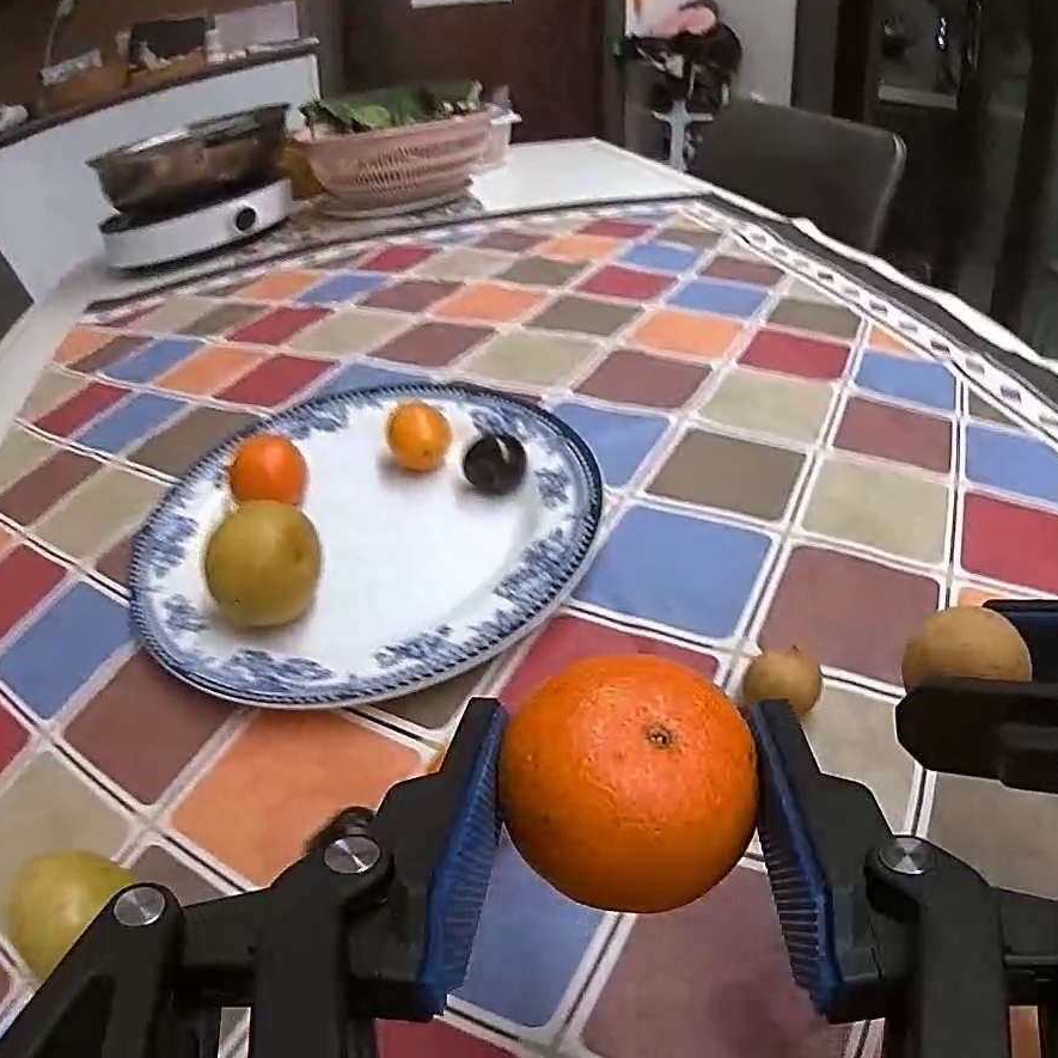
Of the small brown fruit near <971, 644> and the yellow-green fruit near <261, 557>, the more remote from the camera is the yellow-green fruit.
Of the large orange near <625, 778> and the blue-rimmed plate near <440, 574>, the more remote from the camera is the blue-rimmed plate.
